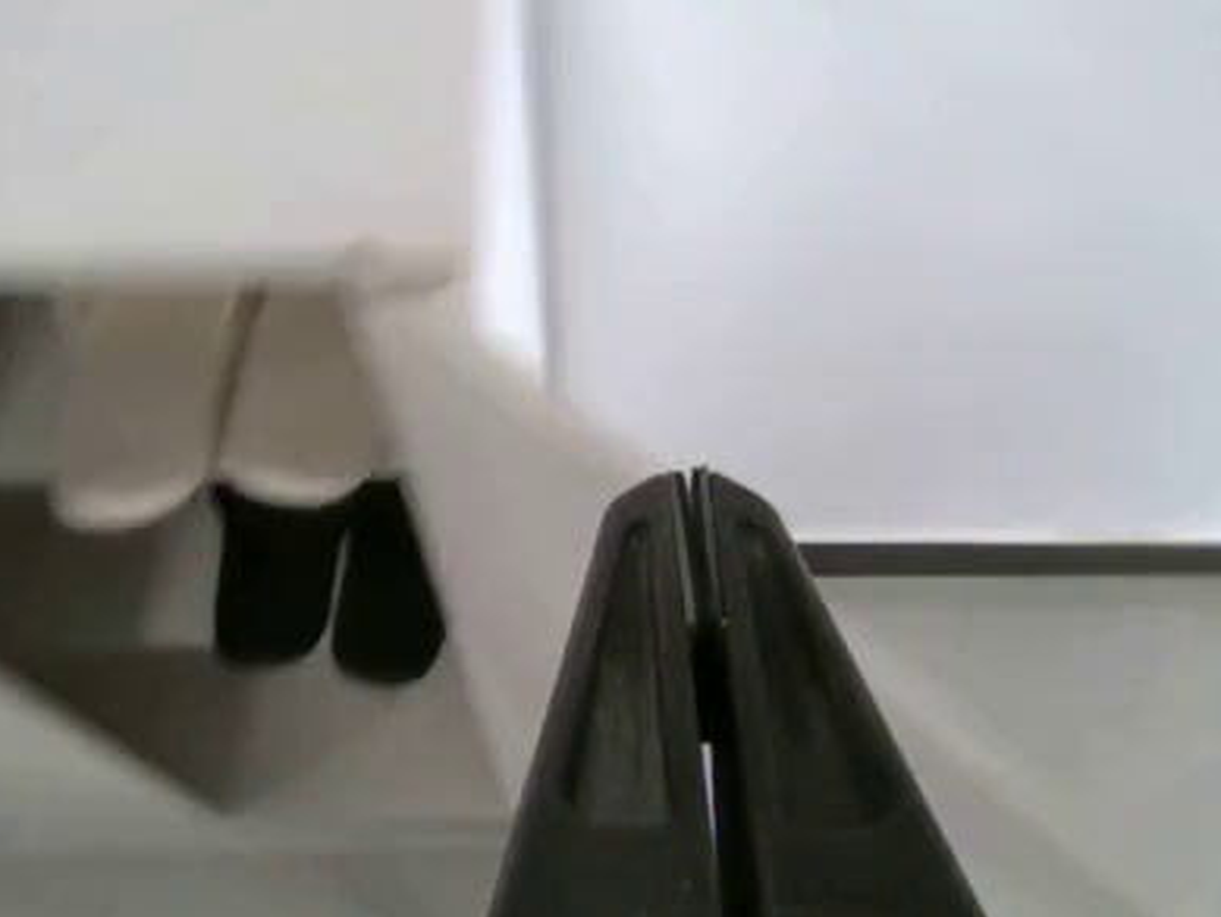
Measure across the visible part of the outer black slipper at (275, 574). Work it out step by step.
Actual size ≈ 7.5 cm
Edges: (221, 574), (334, 574)
Size in the image = 334 - 221 = 113 px
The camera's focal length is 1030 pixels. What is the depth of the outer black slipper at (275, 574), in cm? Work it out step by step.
Distance = focal length · actual size / size in the image = 1030 · 7.5 / 113 = 68.4 cm
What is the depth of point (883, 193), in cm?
64.9
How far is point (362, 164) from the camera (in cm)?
26.7
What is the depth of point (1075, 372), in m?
0.807
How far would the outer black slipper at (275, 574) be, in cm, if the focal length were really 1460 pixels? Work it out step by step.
Distance = focal length · actual size / size in the image = 1460 · 7.5 / 113 = 96.9 cm
